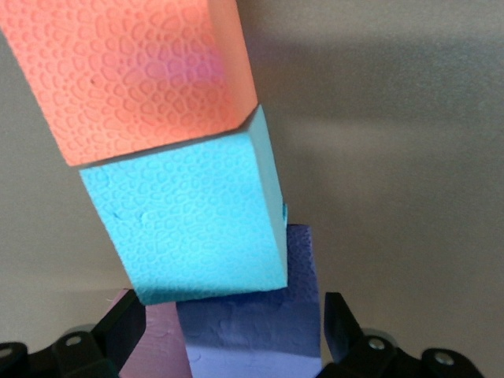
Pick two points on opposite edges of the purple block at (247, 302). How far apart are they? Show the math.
Actual span ~ 5.7 cm
Opposite edges: (177, 305), (318, 301)
Span in the image = sqrt((318 - 177)**2 + (305 - 301)**2) = 141 px
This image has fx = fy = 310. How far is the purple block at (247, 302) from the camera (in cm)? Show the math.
Distance = focal length * actual span / span in the image = 310 * 5.7 / 141 = 12.5 cm
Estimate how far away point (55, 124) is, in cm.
9.4
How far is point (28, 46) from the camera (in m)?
0.09
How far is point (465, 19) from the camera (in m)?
0.12
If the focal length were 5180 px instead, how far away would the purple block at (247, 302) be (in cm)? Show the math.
Distance = focal length * actual span / span in the image = 5180 * 5.7 / 141 = 209.4 cm
